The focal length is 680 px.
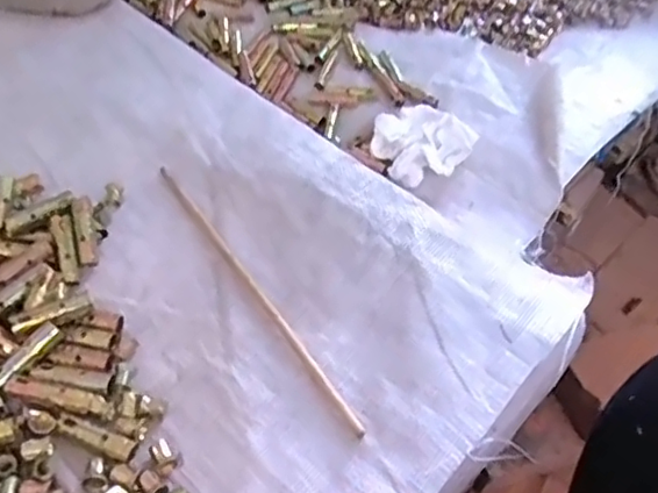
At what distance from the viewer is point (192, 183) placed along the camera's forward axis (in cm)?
44.0

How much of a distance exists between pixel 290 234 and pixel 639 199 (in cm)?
97.4

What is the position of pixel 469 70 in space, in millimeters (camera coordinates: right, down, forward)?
(109, -137, 526)

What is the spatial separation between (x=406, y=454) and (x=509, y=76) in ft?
1.049

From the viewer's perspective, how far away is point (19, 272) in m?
0.366

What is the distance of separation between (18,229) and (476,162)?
30.4 centimetres

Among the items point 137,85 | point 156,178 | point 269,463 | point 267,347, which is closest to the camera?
point 269,463

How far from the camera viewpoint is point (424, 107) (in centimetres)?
48.9

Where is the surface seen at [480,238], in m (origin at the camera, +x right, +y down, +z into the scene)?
(0.101, -0.005, 0.449)

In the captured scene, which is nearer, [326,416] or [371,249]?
[326,416]

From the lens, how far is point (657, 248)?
1220 millimetres

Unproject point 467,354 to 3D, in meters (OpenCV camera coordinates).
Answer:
(0.072, 0.056, 0.348)

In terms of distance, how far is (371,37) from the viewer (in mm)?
563

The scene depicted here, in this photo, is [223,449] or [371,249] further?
[371,249]

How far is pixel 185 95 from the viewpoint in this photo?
1.627 ft

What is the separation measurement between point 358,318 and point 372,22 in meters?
0.312

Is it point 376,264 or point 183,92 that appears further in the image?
point 183,92

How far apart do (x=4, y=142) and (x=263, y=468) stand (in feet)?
0.945

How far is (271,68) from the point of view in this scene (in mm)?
536

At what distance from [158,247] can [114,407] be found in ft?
0.360

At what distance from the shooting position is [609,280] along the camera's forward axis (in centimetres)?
124.9

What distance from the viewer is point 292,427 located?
33.9cm

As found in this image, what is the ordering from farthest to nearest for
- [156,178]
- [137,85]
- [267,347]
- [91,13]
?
[91,13], [137,85], [156,178], [267,347]
